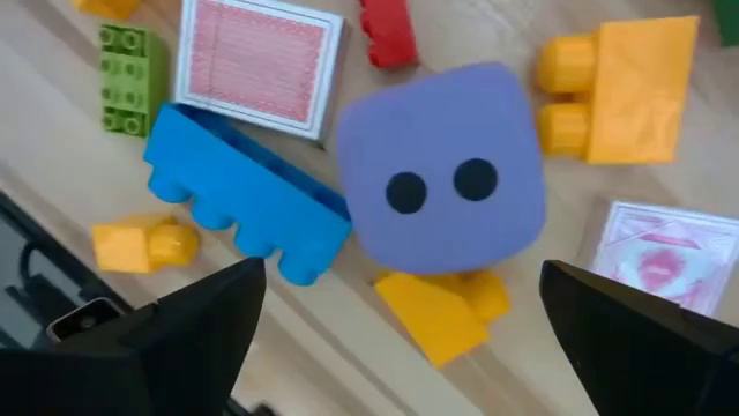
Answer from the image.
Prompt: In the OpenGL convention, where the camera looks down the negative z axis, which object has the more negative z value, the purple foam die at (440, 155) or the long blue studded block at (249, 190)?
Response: The long blue studded block.

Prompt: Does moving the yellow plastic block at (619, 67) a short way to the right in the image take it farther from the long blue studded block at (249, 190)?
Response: Yes.

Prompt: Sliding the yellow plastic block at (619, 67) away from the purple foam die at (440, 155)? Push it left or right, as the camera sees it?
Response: Right.

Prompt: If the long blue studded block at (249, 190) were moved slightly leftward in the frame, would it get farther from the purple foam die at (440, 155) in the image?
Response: Yes.

